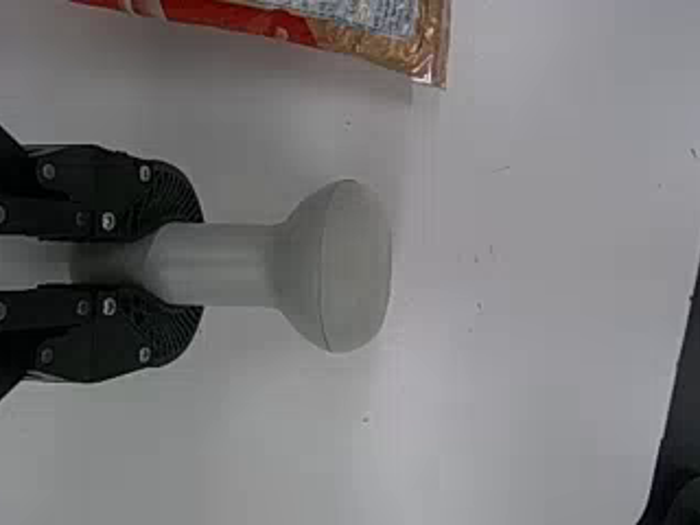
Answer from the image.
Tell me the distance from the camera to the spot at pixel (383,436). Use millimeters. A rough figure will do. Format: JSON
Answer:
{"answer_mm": 287}
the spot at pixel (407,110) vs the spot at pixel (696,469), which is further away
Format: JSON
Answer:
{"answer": "spot at pixel (696,469)"}
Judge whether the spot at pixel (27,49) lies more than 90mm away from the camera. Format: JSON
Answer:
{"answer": true}
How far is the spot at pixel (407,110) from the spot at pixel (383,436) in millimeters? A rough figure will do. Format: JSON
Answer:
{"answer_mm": 193}
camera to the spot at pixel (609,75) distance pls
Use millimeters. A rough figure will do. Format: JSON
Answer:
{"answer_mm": 326}
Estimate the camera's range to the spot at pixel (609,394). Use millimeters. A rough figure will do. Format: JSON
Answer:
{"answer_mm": 364}
